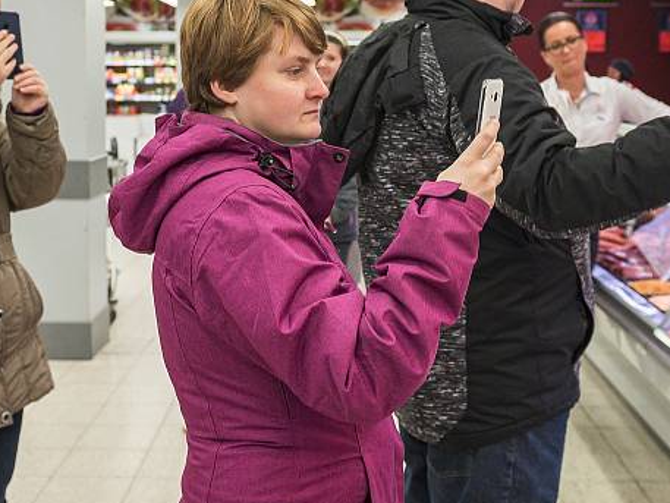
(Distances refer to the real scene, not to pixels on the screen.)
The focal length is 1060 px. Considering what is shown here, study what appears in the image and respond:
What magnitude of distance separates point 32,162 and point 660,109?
357cm

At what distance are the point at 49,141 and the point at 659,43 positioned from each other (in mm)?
15257

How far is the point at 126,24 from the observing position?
811 inches

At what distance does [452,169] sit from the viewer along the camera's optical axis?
4.64ft

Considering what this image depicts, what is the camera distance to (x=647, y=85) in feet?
53.9

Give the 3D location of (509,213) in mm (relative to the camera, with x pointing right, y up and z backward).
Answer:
(305, 67, -1864)

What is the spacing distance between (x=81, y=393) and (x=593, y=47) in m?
12.6

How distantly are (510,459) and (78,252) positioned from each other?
463cm

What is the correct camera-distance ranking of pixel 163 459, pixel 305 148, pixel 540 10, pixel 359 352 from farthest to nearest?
pixel 540 10
pixel 163 459
pixel 305 148
pixel 359 352

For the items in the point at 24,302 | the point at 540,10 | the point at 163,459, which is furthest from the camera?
the point at 540,10

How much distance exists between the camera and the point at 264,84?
149 centimetres

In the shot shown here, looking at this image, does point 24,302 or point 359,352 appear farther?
point 24,302

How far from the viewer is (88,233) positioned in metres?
6.24

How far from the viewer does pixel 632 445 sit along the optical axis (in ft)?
15.8

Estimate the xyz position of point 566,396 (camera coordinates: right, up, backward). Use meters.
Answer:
(0.45, -0.28, -2.08)

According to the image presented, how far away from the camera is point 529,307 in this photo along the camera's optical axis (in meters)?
1.99

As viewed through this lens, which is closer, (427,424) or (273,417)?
(273,417)

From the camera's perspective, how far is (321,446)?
147 cm

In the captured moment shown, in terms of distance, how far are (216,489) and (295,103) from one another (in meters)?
0.55

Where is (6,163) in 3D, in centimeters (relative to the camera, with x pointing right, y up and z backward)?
(-83, 22, -264)

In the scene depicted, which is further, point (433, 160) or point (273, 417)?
point (433, 160)

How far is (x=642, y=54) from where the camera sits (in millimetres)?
16411

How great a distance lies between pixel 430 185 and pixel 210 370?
393 mm
